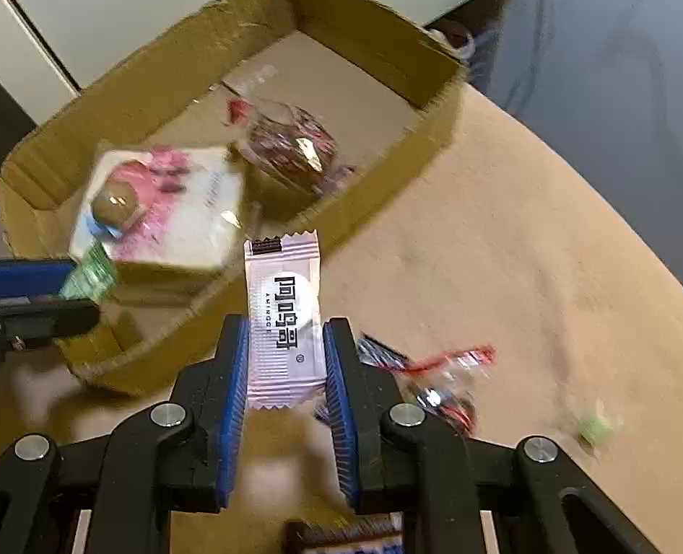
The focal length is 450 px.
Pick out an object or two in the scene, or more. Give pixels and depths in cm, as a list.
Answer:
- white sachet (286, 318): 11.9 cm

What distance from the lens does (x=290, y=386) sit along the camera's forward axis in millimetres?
115

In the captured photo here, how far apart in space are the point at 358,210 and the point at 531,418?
0.142m

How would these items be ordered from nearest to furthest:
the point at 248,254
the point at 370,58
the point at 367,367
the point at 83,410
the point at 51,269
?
the point at 367,367, the point at 248,254, the point at 51,269, the point at 83,410, the point at 370,58

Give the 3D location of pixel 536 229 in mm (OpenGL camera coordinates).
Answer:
(114, 24, -239)

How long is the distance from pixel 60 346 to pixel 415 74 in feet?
0.808

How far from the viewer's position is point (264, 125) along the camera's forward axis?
0.677 ft

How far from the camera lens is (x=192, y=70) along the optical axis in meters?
0.270

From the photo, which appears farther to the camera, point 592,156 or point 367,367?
point 592,156

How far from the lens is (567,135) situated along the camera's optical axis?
27.07 inches

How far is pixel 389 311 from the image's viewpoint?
0.232 m

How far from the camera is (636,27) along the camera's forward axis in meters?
0.426

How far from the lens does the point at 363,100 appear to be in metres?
0.276

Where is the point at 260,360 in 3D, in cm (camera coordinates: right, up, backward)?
(-2.1, -2.3, -11.7)

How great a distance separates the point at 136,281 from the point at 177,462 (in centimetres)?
17.7

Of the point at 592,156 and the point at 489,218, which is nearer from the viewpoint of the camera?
the point at 489,218

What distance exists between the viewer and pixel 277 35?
29.7 centimetres

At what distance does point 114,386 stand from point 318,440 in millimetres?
103
